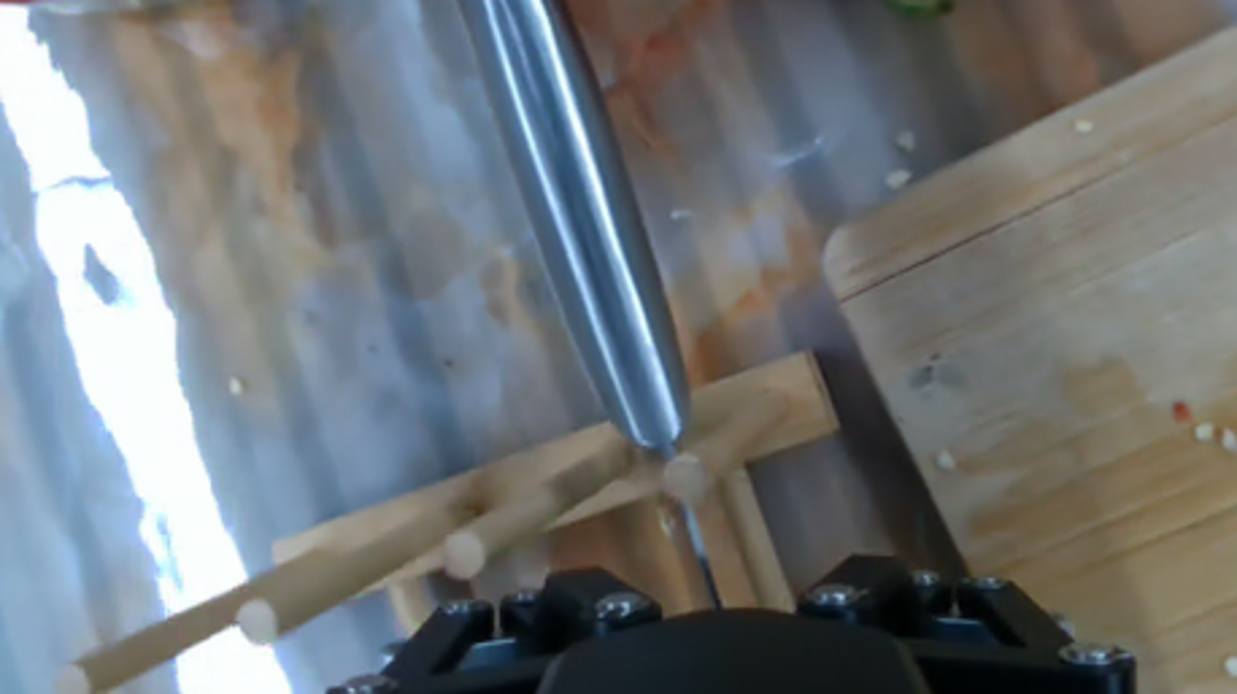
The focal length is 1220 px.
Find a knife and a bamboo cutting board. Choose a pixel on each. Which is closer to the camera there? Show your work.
Knife: at (546, 95), depth: about 23.6 cm
Bamboo cutting board: at (1189, 247), depth: about 28.1 cm
Comparison: 23.6 < 28.1
Answer: knife
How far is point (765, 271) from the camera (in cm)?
32.0
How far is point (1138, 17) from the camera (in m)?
0.30
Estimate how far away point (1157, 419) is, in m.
0.28
